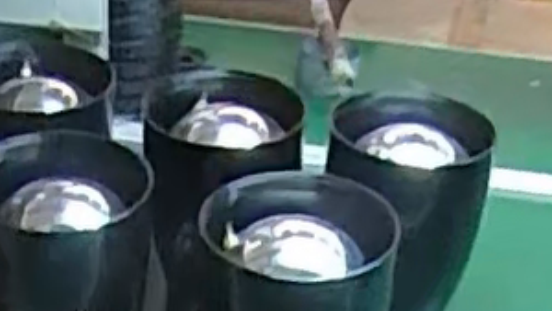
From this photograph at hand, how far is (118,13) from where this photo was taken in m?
1.169

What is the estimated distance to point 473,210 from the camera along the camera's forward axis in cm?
83.3

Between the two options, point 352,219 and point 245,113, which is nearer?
point 352,219

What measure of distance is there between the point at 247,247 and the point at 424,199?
166mm

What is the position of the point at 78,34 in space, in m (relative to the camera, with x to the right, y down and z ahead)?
(-0.201, -0.124, 1.112)

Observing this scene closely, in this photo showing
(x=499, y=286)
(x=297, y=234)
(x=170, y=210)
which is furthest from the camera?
(x=499, y=286)

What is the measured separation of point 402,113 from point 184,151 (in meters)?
0.187

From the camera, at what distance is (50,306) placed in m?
0.730

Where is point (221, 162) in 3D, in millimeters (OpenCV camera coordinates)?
(-41, 6, 821)

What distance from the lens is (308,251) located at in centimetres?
73.2

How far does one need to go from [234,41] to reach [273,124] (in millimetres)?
523

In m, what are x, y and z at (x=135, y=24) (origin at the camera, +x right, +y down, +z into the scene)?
(-0.150, -0.139, 1.166)

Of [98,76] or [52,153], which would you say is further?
[98,76]

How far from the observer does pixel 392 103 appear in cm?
90.0

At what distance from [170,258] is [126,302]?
0.192 ft

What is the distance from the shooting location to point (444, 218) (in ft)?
2.745

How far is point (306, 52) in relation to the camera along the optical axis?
1348 mm

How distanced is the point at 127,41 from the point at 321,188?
484mm

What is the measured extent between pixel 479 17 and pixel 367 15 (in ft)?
0.717

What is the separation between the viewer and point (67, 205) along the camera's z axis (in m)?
0.746

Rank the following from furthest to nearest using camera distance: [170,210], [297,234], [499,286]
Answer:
[499,286]
[170,210]
[297,234]

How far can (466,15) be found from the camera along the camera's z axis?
2.058 metres

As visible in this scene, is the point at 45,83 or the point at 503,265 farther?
the point at 503,265
